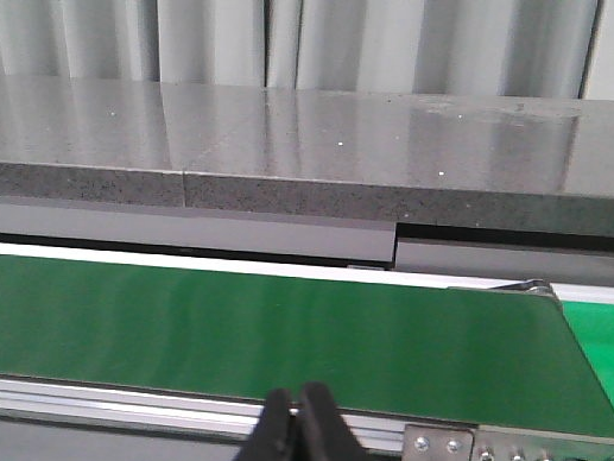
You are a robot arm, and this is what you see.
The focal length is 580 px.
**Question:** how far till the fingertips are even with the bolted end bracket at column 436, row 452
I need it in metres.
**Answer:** Approximately 0.150 m

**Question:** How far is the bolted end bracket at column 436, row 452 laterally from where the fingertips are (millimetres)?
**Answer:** Right: 69 mm

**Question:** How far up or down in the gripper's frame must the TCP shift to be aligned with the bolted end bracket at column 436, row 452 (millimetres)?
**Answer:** Down: 120 mm

